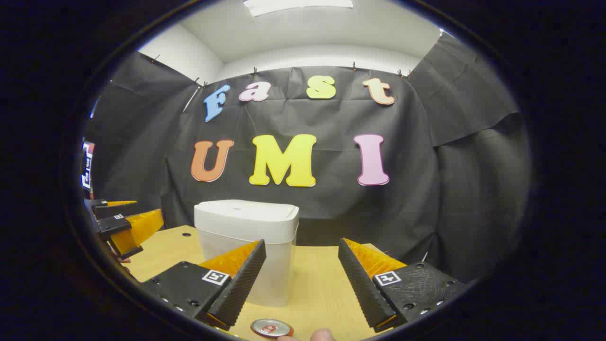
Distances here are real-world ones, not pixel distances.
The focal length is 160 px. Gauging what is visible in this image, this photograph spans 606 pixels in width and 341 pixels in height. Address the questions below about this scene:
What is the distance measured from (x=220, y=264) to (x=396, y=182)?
787 mm

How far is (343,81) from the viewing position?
0.798m

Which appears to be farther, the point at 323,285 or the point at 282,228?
the point at 323,285

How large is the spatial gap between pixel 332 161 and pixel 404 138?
43.9 cm

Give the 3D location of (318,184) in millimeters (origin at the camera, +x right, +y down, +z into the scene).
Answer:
(65, 44, 725)

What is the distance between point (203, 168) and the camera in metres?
0.783

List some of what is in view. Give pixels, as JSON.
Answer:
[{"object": "pop can", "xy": [272, 327]}]

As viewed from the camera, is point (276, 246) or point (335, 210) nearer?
point (276, 246)

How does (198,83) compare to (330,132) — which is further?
(198,83)

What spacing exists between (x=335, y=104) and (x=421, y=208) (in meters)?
0.815

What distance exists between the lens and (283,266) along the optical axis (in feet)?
0.740

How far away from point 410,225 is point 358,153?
0.525 m

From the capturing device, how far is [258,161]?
2.522ft

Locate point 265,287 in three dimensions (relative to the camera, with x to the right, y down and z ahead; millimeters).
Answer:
(-78, 247, 214)

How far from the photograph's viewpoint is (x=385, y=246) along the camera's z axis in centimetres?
65.8

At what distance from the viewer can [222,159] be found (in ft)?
2.569

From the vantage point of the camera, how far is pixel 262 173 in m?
0.760

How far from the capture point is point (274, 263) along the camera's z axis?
8.63 inches
